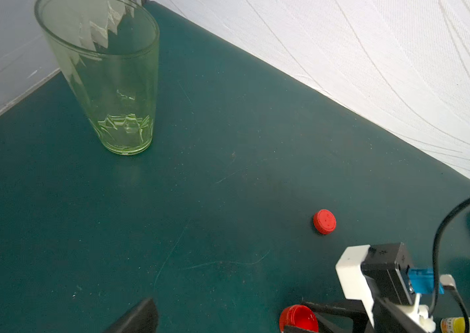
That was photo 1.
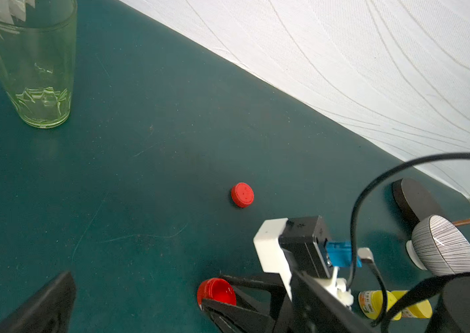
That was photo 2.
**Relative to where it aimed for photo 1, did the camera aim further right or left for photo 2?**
right

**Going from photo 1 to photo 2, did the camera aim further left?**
no

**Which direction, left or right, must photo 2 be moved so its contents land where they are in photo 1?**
right

